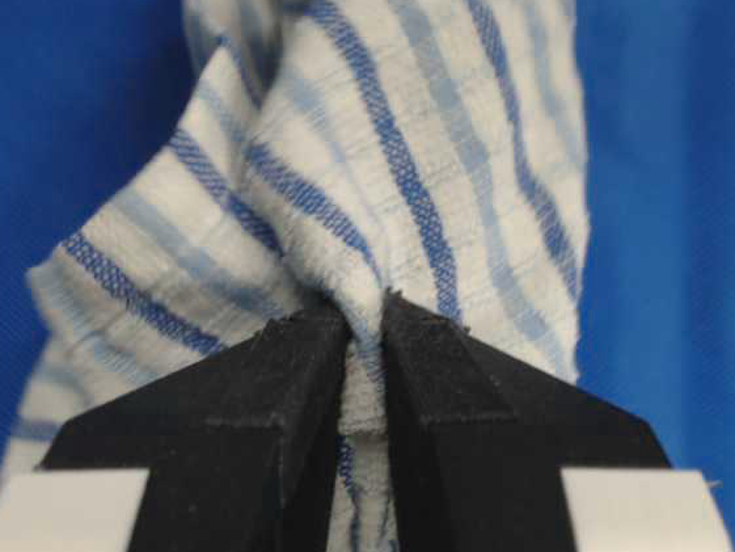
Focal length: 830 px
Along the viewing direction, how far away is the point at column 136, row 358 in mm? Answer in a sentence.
In this image, the depth of the point at column 136, row 358 is roughly 169 mm.
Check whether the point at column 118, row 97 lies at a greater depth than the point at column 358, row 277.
Yes.
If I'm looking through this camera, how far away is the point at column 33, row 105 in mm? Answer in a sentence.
The point at column 33, row 105 lies at roughly 187 mm from the camera.
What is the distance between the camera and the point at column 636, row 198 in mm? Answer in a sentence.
The point at column 636, row 198 is at a depth of 193 mm.
